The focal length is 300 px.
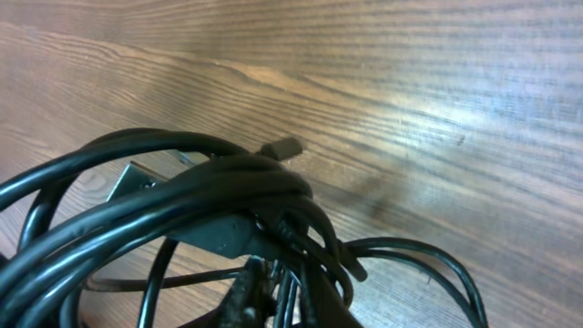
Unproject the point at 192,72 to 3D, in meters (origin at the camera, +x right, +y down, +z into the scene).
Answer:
(-0.094, -0.088, 0.287)

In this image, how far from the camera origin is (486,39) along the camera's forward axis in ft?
0.554

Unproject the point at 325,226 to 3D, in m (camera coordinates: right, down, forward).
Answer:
(0.014, 0.023, 0.109)

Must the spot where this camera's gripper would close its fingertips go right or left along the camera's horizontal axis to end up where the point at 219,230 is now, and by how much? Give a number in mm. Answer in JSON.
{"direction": "left", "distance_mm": 20}

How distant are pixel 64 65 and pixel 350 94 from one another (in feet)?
1.390

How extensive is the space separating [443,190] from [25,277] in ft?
0.631

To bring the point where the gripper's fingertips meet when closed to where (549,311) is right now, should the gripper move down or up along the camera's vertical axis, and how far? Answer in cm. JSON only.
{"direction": "down", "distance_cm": 4.4}

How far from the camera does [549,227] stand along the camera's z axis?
0.155m

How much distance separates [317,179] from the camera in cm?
22.2

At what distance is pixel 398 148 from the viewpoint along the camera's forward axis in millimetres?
193

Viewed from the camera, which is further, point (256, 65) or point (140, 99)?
point (140, 99)

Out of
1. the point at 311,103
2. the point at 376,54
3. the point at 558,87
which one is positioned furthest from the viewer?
the point at 311,103

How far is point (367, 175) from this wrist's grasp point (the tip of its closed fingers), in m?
0.124

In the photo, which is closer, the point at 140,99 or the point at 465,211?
the point at 465,211

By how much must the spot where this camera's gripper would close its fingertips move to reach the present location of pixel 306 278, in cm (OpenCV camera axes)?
(0.5, -0.4, -1.7)

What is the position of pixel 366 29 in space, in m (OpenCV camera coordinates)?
(0.054, -0.092, 0.204)

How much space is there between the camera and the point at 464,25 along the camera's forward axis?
175 millimetres

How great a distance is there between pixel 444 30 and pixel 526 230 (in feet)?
0.408

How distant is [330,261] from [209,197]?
0.057 m

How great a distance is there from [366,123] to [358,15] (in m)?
0.077

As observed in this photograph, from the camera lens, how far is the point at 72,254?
0.070 m

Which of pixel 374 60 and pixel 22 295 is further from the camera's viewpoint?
pixel 374 60

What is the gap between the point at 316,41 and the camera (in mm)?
222

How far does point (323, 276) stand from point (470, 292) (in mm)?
138

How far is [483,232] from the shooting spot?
0.557 feet

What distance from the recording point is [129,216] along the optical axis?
0.072 meters

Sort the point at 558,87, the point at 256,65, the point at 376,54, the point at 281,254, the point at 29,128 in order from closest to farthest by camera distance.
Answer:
the point at 281,254
the point at 558,87
the point at 376,54
the point at 256,65
the point at 29,128
